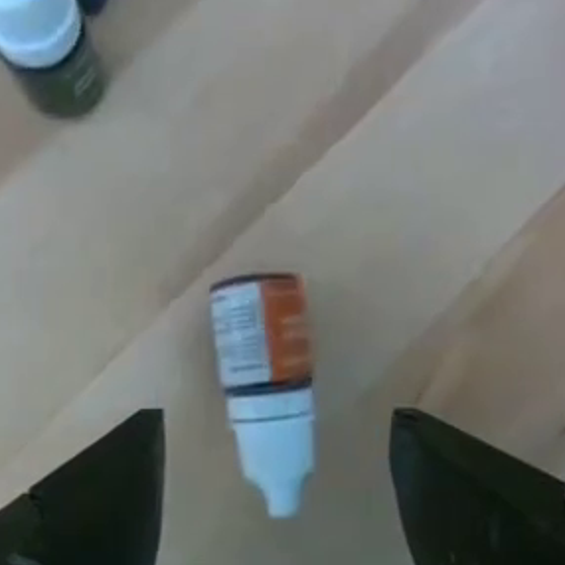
distance camera to the small bottle seen at 257,299 ... 12 centimeters
the small bottle seen at 257,299 length ... 5 centimeters
the small bottle seen at 257,299–the white cap seen at 28,10 distance ... 6 centimeters
